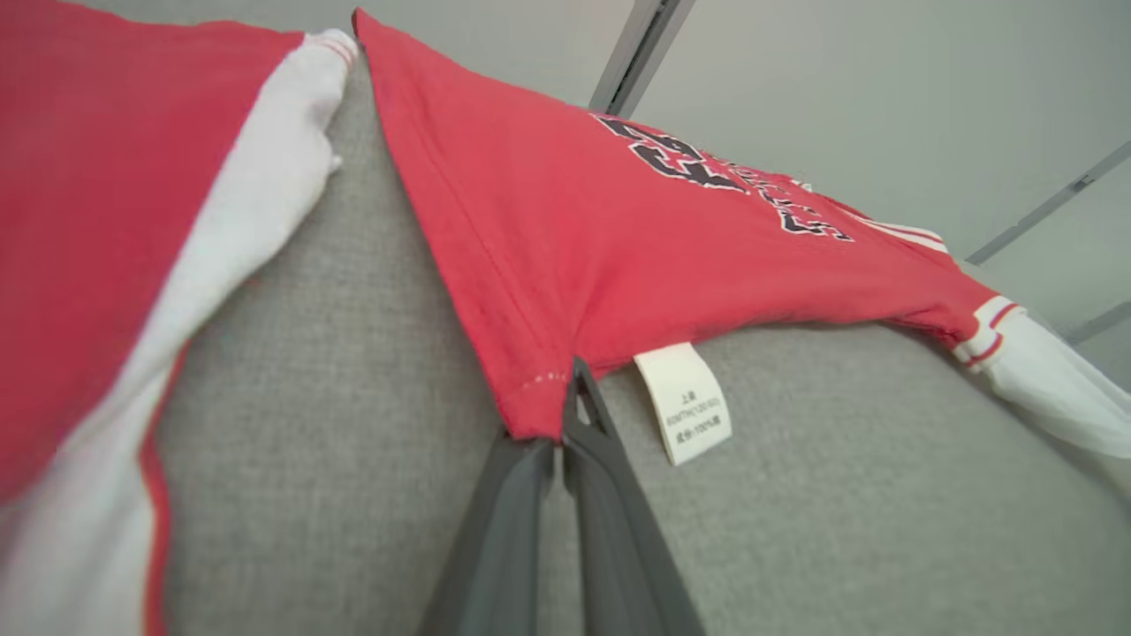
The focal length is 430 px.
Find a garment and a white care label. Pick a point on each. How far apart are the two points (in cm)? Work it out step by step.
Garment: at (626, 246), depth: about 14.7 cm
White care label: at (689, 400), depth: about 12.0 cm
Offset in the image plane: about 5.1 cm
Depth offset = 14.7 - 12.0 = 2.7 cm
Distance = sqrt(offset in the image plane^2 + depth offset^2) = sqrt(5.1^2 + 2.7^2) = 5.8 cm
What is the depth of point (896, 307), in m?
0.215
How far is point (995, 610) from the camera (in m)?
0.134
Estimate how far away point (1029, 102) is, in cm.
67.7
